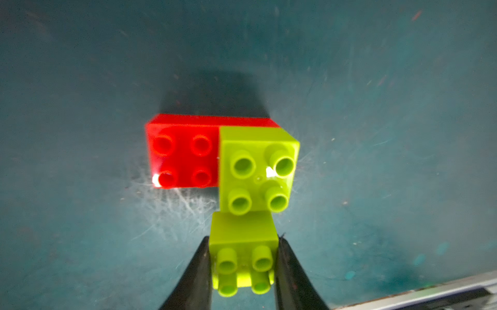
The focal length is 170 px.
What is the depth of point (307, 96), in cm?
10.0
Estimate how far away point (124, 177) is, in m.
0.10
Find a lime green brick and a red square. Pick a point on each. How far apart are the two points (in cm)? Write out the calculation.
Lime green brick: pixel (257, 151), depth ≈ 7.0 cm
Red square: pixel (182, 137), depth ≈ 7.4 cm
Gap in the image plane ≈ 3.2 cm
Depth gap = 7.4 − 7.0 = 0.4 cm
Distance = √(gap in the image plane² + depth gap²) = √(3.2² + 0.4²) = 3.2 cm
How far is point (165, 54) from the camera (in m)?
0.08
